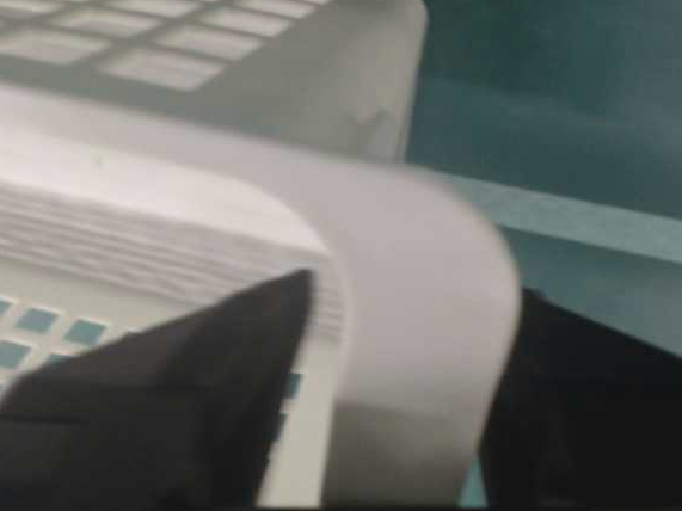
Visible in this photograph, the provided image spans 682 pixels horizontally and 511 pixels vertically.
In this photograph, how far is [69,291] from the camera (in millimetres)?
238

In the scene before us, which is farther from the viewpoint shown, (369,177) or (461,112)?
(461,112)

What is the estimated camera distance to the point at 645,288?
208mm

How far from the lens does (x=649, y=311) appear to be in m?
0.21

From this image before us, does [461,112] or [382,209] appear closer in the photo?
[382,209]

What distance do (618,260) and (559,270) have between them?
0.01 m

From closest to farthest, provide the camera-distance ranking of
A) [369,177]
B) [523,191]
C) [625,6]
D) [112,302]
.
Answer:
[369,177] → [625,6] → [523,191] → [112,302]

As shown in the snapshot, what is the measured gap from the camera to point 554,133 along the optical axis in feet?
0.63

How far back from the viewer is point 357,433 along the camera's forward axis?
0.09m

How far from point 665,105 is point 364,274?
128mm

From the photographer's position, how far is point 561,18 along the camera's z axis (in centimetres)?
17.7

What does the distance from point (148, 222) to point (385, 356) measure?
0.15 m

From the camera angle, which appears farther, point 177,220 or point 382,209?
point 177,220

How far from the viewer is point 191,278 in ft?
0.75

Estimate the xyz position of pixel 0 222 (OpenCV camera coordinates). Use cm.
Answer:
(-10.1, -1.0, 23.3)

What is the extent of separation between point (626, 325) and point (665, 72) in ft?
0.24

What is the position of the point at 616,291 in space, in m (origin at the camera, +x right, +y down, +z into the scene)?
(0.075, 0.010, 0.210)

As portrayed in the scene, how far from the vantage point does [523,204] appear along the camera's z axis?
8.00 inches

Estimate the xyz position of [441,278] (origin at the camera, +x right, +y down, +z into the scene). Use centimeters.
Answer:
(0.9, 0.2, 7.0)

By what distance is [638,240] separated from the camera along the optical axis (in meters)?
0.20

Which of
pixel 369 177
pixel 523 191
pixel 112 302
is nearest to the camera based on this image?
pixel 369 177
